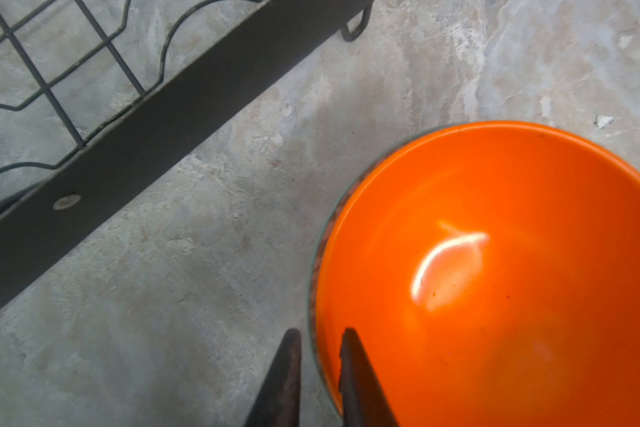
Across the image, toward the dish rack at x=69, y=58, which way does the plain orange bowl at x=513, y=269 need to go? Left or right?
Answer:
Left
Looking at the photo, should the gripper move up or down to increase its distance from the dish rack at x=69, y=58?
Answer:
Down
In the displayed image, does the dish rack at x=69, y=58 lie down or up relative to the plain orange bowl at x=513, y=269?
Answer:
Up
